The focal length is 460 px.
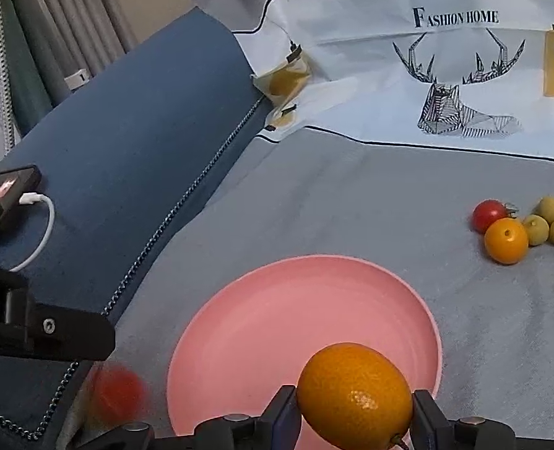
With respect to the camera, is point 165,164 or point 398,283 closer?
point 398,283

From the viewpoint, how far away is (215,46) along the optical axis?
22.34 inches

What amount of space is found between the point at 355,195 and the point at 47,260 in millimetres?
295

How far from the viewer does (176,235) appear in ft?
1.485

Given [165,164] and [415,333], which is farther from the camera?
[165,164]

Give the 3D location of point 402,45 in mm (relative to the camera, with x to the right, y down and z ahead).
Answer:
(163, -254, 595)

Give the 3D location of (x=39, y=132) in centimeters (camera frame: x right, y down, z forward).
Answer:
(-26.2, -10.7, 45.5)

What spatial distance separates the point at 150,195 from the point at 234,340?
176 mm

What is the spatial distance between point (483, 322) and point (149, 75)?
43.5 centimetres

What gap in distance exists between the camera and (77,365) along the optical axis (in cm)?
35.5

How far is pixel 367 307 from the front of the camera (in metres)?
0.342

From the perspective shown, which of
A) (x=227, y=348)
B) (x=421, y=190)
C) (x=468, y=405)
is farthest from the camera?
(x=421, y=190)

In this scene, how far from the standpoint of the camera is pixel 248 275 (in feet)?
1.244

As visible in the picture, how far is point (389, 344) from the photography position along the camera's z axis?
31.5 centimetres

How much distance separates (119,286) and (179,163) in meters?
0.149

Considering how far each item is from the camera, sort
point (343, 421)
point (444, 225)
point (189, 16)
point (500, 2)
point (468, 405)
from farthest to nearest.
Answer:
point (189, 16)
point (500, 2)
point (444, 225)
point (468, 405)
point (343, 421)

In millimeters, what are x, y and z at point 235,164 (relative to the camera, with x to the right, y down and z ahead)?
(-51, -74, 564)

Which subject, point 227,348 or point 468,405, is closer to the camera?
point 468,405

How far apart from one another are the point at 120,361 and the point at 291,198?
0.233m

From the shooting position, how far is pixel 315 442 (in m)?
0.277

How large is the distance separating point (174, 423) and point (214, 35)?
1.578 ft

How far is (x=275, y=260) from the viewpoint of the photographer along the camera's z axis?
1.381 ft

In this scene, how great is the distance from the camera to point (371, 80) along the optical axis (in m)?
0.617
